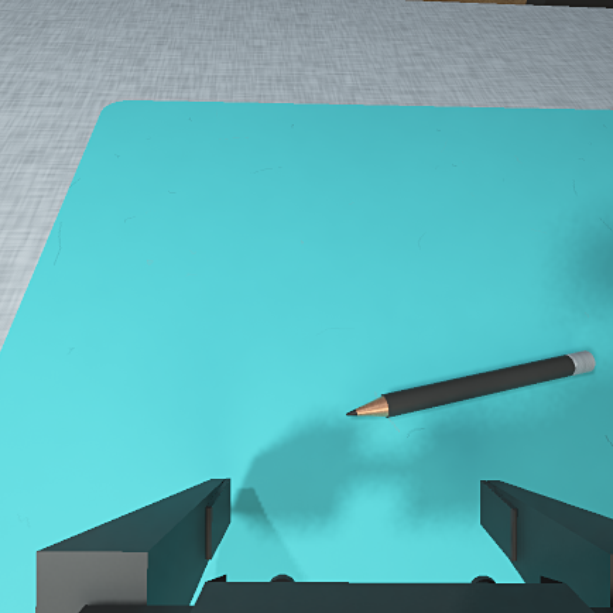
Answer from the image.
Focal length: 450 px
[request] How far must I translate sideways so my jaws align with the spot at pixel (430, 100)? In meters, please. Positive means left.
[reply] -0.070
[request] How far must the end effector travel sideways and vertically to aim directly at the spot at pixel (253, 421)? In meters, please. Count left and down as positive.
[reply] +0.037, -0.020
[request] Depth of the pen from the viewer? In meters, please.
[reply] 0.178
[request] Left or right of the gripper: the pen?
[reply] right
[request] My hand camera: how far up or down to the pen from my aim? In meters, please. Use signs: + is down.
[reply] -0.033
